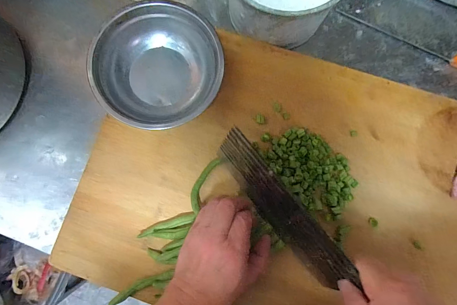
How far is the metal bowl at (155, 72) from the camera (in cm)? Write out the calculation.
Endpoints: (87, 64), (225, 64)
Real size ≈ 17.6 cm
Size in pixels = 225 − 87 = 138 px
Focal length ≈ 270 px
Depth = focal length × real size / size in pixels = 270 × 17.6 / 138 = 34.4 cm
